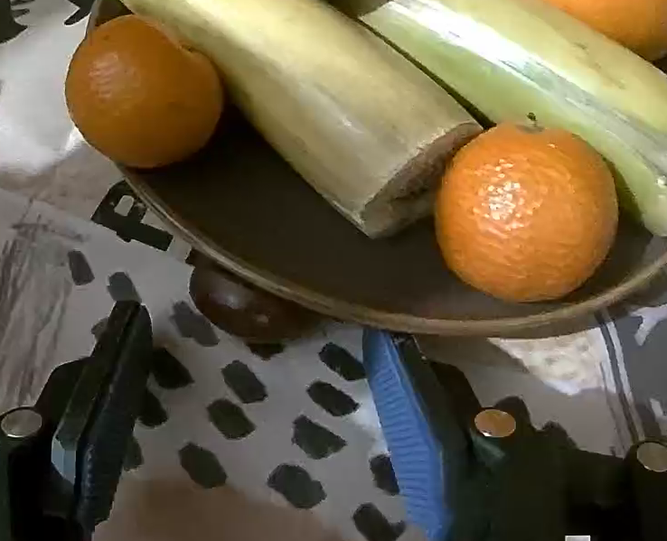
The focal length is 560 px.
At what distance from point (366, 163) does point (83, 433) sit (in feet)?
0.227

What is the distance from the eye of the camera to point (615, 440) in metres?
0.116

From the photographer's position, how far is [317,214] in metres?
0.122

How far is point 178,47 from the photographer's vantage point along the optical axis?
0.103 meters

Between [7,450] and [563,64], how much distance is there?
12.5 cm

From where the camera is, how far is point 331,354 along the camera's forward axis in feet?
0.404

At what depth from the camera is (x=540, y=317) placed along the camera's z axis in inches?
4.28

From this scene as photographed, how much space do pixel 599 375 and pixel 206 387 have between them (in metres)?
0.091

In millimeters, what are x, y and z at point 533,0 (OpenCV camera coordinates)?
(50, -62, 117)

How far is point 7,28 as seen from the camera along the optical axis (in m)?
0.165

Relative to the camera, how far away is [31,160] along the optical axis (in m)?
0.143

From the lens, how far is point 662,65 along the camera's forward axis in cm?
14.8

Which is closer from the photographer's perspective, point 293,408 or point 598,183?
point 598,183

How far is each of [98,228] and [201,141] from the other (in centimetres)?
4.4

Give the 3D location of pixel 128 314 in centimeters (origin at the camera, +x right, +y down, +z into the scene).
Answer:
(-4.0, 1.0, 10.6)

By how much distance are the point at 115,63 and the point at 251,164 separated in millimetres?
41

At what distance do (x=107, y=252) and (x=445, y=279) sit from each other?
82 millimetres

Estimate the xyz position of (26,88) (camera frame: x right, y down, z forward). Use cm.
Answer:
(-9.9, -5.7, 15.3)

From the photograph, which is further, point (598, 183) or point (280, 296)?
point (280, 296)

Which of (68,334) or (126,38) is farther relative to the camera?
(68,334)

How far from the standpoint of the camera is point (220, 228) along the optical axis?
11.5cm
